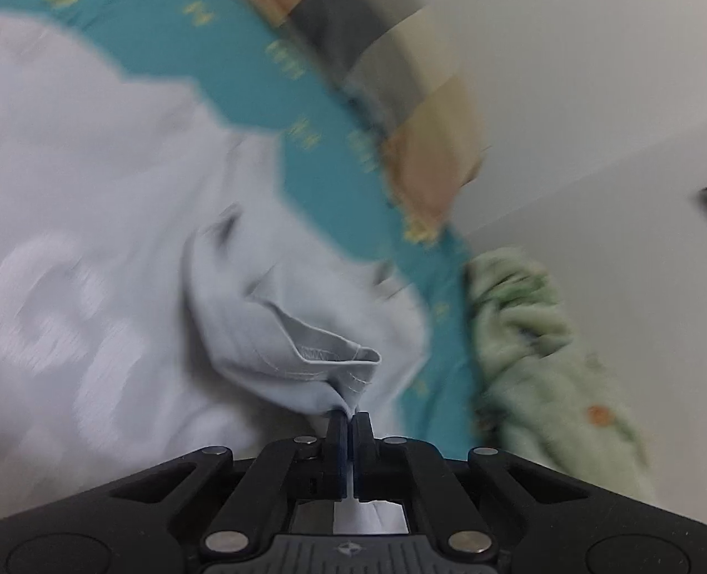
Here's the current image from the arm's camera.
Q1. Point (87,179) or point (623,530), farther from camera?
A1. Point (87,179).

Q2. Of point (521,507) and point (354,91), which has the smaller depth?
A2. Point (521,507).

Q3. what's the real distance point (623,530) to point (354,91)
A3. 80.3 cm.

